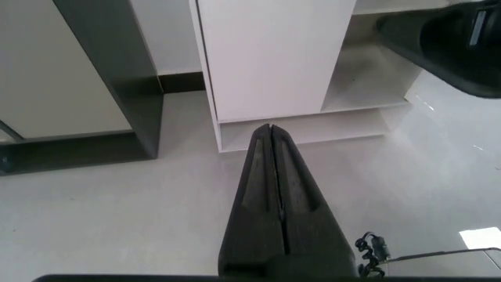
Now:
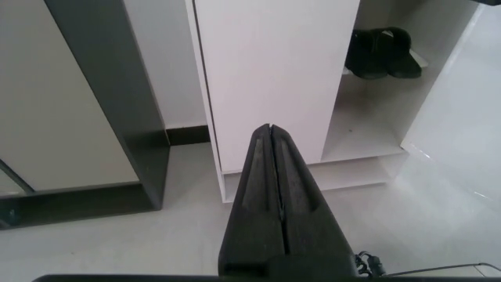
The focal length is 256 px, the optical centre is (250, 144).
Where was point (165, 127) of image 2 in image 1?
[157, 73]
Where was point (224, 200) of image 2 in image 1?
[220, 150]
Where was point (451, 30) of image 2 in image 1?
out of view
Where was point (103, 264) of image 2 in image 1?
[102, 210]
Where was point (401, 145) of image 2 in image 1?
[405, 96]
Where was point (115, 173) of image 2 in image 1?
[106, 121]
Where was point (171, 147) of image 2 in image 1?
[165, 95]
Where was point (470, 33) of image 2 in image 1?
out of view
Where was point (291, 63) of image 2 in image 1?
out of view
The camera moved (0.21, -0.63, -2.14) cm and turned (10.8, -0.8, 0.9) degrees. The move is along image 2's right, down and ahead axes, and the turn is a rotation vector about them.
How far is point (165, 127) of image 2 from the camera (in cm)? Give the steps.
Match in image 1: (157, 73)
Lens distortion: small
With the camera's turn undone = (157, 73) rotated by (-10.8, 0.8, -0.9) degrees = (163, 125)
Parallax in x = 163 - 165 = -2 px, too small to triangulate
Depth: about 83.3 cm
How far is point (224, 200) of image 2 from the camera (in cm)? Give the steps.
Match in image 1: (220, 150)
Lens distortion: small
With the camera's turn undone = (220, 150) rotated by (-10.8, 0.8, -0.9) degrees = (223, 199)
Parallax in x = 223 - 224 = -1 px, too small to triangulate
Depth: about 69.6 cm
